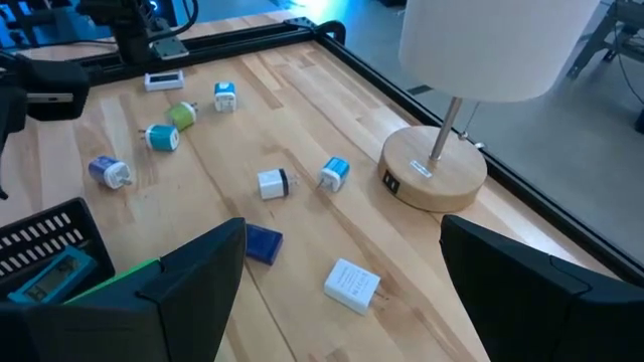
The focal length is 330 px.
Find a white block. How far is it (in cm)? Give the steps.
Location: (352, 283)
Edge pixels: (329, 274), (371, 295)
Size in pixels = √((371 - 329)² + (295 - 274)²) = 47 px
True size ≈ 4.5 cm
Depth = focal length × true size / size in pixels = 330 × 4.5 / 47 = 31.6 cm
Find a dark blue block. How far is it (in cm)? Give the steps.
Location: (263, 237)
Edge pixels: (256, 259), (265, 229)
Size in pixels = √((265 - 256)² + (259 - 229)²) = 31 px
True size ≈ 3.5 cm
Depth = focal length × true size / size in pixels = 330 × 3.5 / 31 = 37.3 cm
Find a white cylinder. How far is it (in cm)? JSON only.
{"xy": [486, 48], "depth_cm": 26.5}
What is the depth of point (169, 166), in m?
0.444
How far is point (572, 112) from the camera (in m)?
2.316
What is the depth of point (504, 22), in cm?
24.8
